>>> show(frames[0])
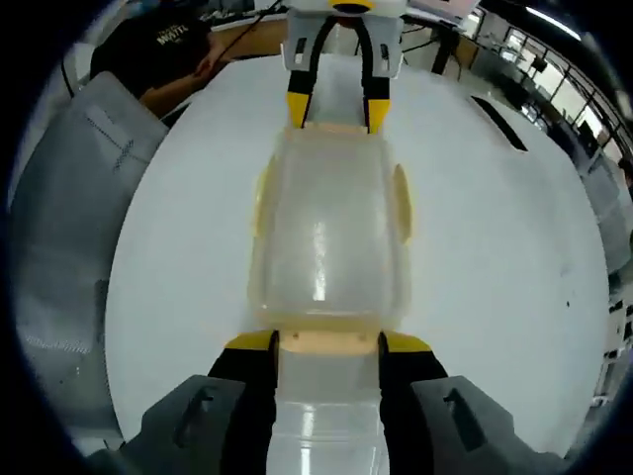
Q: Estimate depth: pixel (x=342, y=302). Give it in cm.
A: 13.1 cm
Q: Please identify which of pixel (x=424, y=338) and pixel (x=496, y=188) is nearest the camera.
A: pixel (x=424, y=338)
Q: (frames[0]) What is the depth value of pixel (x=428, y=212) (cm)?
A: 16.6 cm
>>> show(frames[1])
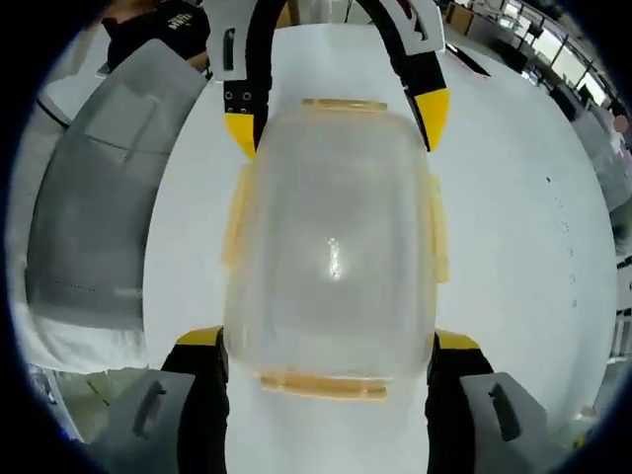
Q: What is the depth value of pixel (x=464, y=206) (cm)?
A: 17.7 cm
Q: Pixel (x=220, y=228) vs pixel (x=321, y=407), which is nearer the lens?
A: pixel (x=321, y=407)
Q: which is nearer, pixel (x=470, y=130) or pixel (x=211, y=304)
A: pixel (x=211, y=304)
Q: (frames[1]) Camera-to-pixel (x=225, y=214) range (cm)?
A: 18.8 cm
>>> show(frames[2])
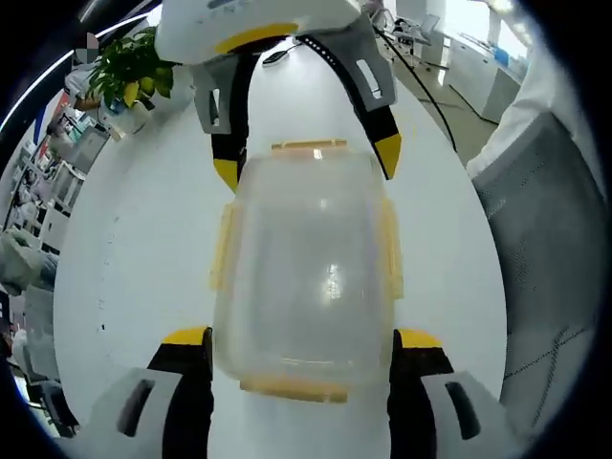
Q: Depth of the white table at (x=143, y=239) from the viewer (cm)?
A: 24.4 cm
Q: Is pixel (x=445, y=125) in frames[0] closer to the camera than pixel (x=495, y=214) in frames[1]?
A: no
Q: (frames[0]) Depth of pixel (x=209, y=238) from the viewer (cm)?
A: 15.1 cm
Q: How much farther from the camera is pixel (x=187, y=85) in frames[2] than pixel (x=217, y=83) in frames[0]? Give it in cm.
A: 10.8 cm
